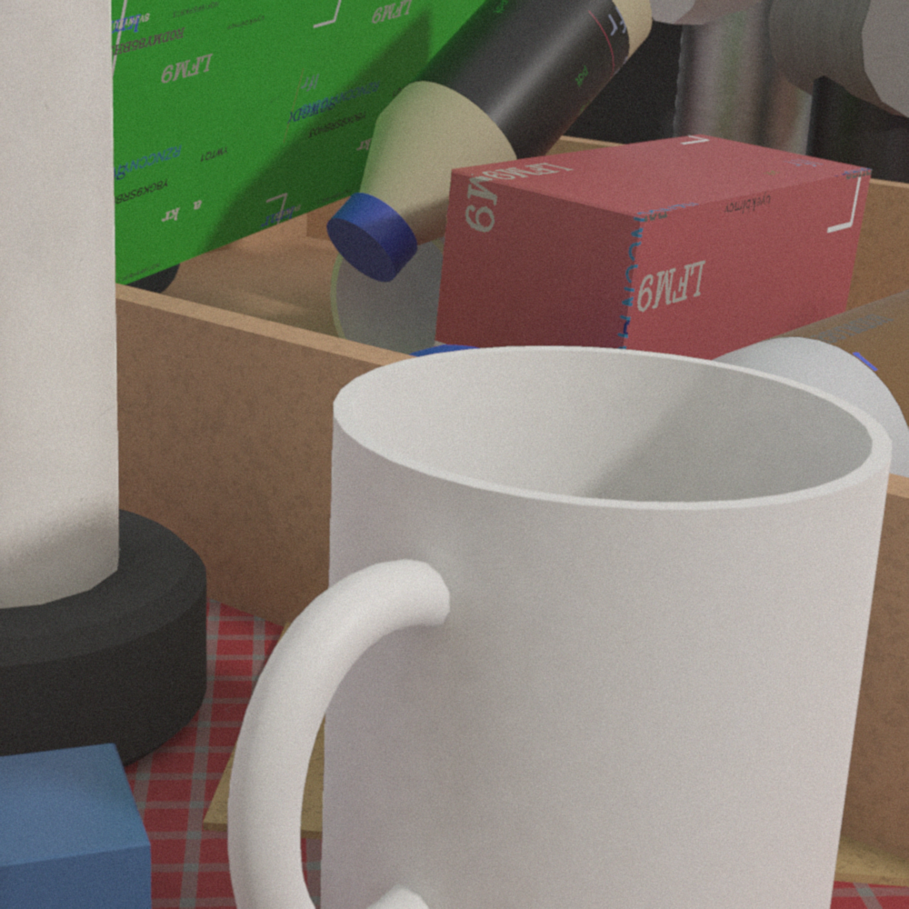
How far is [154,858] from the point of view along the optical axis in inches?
12.47

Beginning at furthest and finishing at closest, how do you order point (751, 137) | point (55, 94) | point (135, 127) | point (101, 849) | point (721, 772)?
1. point (751, 137)
2. point (135, 127)
3. point (55, 94)
4. point (101, 849)
5. point (721, 772)

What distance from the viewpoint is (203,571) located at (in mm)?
372

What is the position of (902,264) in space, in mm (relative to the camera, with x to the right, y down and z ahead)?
(192, -82, 707)

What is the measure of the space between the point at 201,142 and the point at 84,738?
0.315 meters

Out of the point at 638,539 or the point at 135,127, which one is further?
the point at 135,127

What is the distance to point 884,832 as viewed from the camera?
0.328 m

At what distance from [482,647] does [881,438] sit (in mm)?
76

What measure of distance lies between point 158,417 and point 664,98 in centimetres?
71.0

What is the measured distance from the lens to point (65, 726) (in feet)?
1.089

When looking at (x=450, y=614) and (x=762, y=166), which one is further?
(x=762, y=166)

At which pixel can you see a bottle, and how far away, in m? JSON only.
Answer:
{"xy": [480, 114], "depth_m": 0.566}

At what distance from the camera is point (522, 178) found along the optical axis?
512mm

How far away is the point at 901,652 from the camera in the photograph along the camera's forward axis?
317 millimetres

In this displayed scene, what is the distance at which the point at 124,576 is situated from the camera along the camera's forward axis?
14.10 inches

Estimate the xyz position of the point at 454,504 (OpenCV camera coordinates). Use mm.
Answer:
(0, 7, 235)

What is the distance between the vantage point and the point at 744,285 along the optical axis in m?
0.541

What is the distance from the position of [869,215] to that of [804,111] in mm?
246
